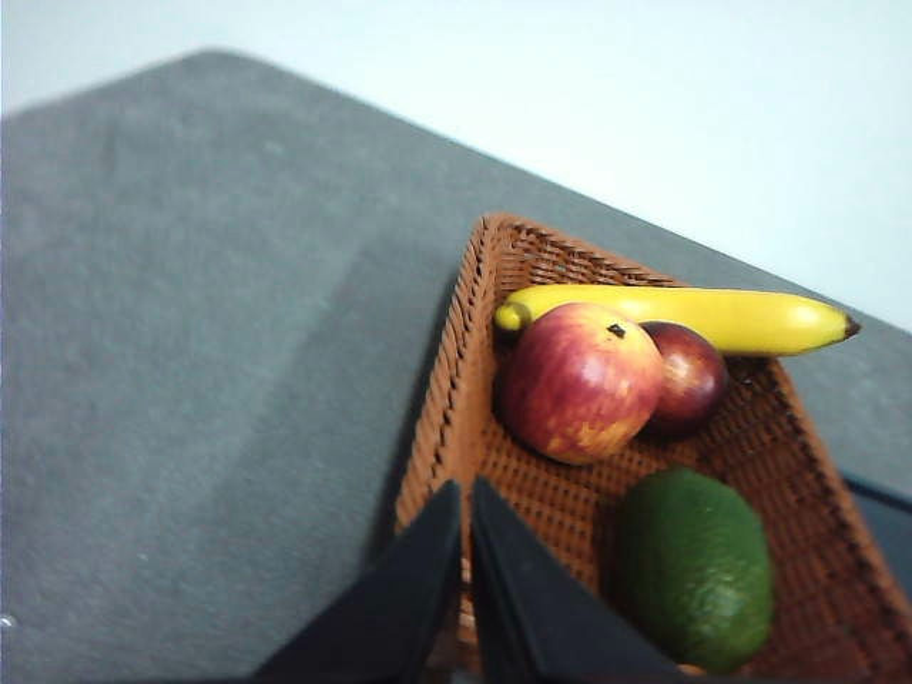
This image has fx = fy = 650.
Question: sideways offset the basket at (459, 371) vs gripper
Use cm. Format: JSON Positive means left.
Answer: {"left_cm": 0.4}

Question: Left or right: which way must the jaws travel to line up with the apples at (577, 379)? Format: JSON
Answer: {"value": "right"}

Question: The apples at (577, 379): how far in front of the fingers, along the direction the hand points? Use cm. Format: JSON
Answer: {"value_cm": 14.9}

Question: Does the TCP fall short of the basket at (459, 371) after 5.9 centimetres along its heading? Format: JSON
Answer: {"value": true}

